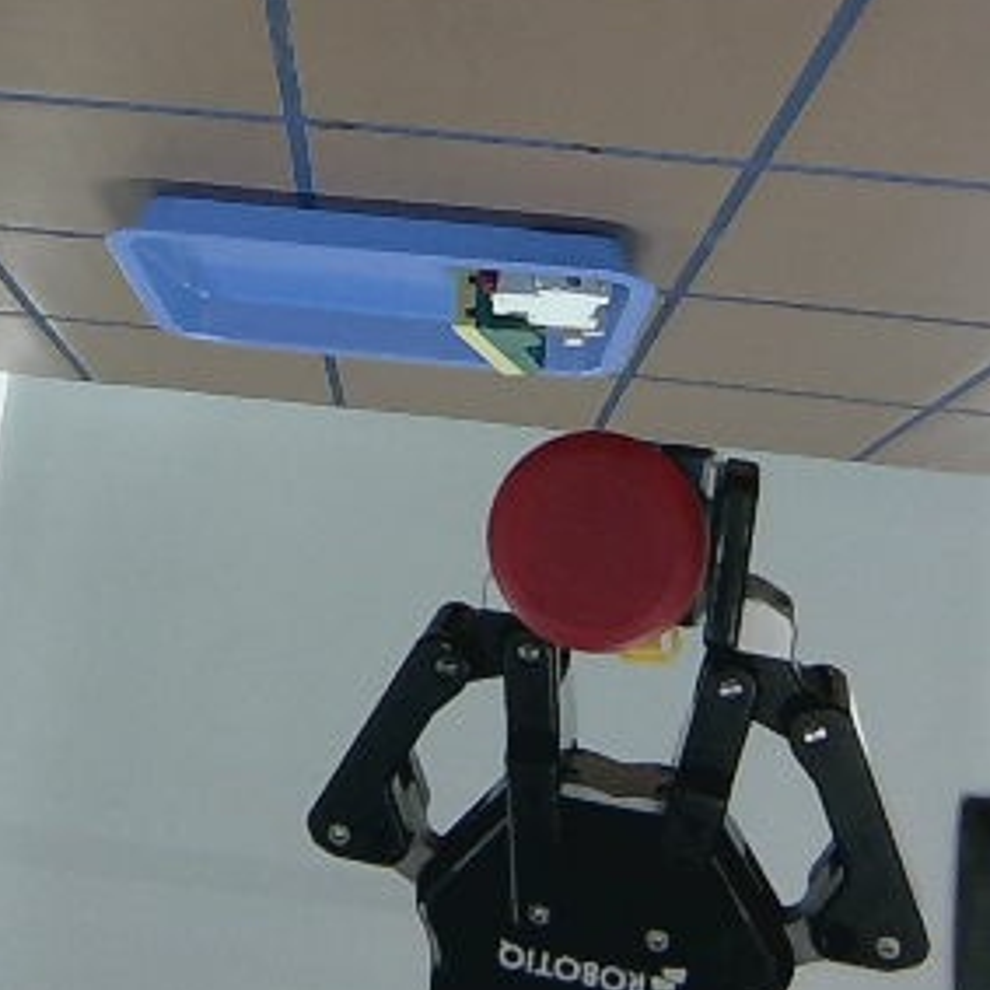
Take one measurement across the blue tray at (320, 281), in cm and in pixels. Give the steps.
Actual size ≈ 32.9 cm
Opposite edges: (121, 259), (647, 312)
Size in pixels = sqrt((647 - 121)^2 + (312 - 259)^2) = 529 px
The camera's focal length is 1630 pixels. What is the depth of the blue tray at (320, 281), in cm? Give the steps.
Distance from the camera = focal length * actual size / size in pixels = 1630 * 32.9 / 529 = 101.4 cm
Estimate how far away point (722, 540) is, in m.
0.35
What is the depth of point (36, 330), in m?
1.36
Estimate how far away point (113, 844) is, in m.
2.48
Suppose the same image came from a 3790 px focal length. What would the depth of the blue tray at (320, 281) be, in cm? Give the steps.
Distance from the camera = focal length * actual size / size in pixels = 3790 * 32.9 / 529 = 235.7 cm
